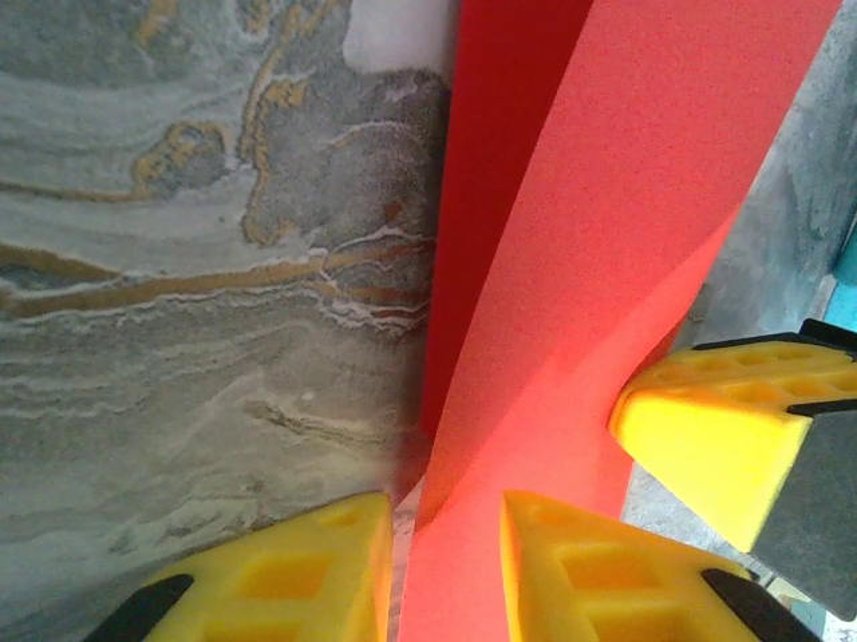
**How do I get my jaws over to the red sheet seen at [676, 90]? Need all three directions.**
Right 4.5 centimeters, up 6.9 centimeters, forward 4.3 centimeters.

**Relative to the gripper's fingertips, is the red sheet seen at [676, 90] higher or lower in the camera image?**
Higher.

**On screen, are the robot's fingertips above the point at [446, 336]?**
No.

